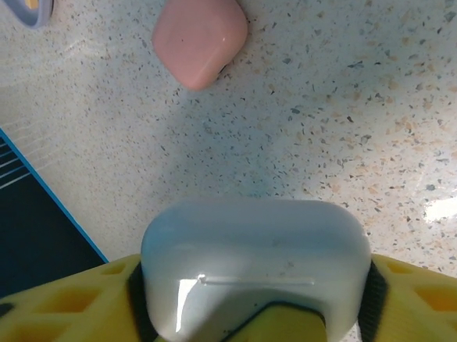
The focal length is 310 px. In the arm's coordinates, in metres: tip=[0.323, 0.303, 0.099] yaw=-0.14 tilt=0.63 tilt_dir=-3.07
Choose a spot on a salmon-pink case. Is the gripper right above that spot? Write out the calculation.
Salmon-pink case: pixel (200, 33)
Spot straight below the gripper: (255, 271)
Gap right in the image ≈ -0.078 m
Gap up in the image ≈ 0.050 m
Image right, in the arm's axes = (cos(yaw), sin(yaw)) = (cos(-0.14), sin(-0.14)) = (0.990, -0.140)
Image up, in the arm's axes = (-sin(yaw), cos(yaw)) = (0.140, 0.990)
Move = gap right × image right + gap up × image up = -0.078 × (0.990, -0.140) + 0.050 × (0.140, 0.990) = (-0.070, 0.060) m
New position = tip + move = (0.323, 0.303) + (-0.070, 0.060) = (0.253, 0.363) m
Distance to move = √((-0.070)² + 0.060²) = 0.092 m
Lined up (within 0.02 m)? 0.092 ≥ 0.02, so no
